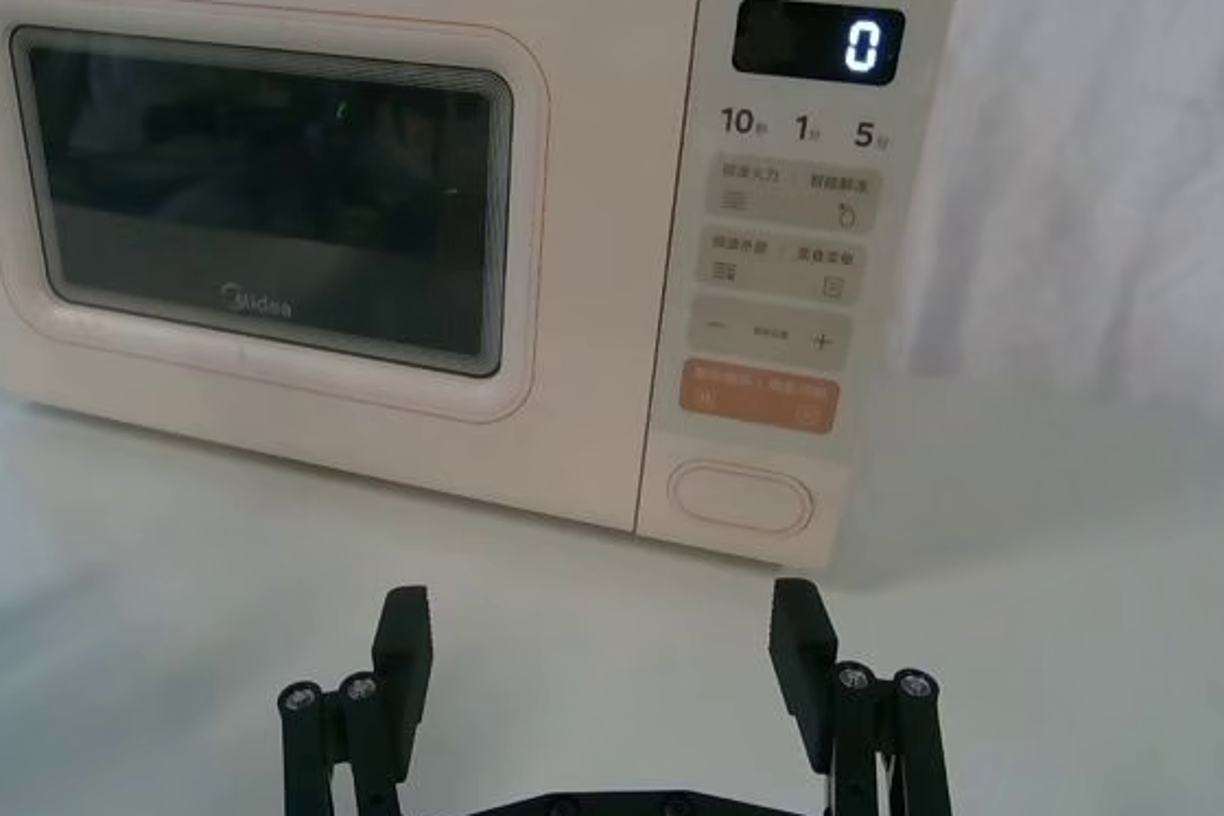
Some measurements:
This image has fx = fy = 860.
The display located at (787, 38) is roughly 2.3 cm across.
At its longest, the button located at (763, 502) measures roughly 5.7 cm.
At its longest, the display located at (787, 38) measures roughly 5.2 cm.
From where the picture was taken, the display located at (787, 38) is about 28.3 cm away.
The button located at (763, 502) and the display located at (787, 38) sit about 17.8 cm from each other.
